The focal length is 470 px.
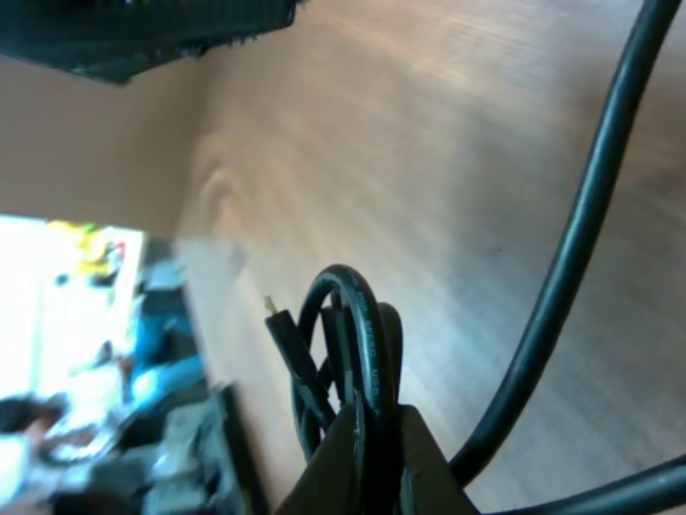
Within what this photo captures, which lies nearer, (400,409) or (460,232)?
(400,409)

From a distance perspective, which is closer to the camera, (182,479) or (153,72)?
(182,479)

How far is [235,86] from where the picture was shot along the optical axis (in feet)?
1.888

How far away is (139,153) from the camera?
72.5cm

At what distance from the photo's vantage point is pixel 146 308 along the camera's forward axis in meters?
2.233

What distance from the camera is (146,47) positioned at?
0.148 m

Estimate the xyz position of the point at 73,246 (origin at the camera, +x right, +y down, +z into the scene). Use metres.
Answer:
(-1.214, -0.049, 2.201)

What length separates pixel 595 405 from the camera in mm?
159

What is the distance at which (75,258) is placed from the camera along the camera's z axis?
221.6 centimetres

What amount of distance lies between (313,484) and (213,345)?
0.536m

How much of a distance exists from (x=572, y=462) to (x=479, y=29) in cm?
19.9

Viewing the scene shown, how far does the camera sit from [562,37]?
0.181 metres

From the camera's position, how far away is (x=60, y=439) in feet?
7.534

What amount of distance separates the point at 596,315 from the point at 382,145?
0.563ft

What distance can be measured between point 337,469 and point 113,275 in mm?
2465

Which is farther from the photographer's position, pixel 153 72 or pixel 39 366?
pixel 39 366

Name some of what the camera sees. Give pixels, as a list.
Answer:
- thick black cord (575,258)
- small plug (270,306)

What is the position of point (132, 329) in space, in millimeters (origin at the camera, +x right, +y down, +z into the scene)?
(-965, 333, 2221)
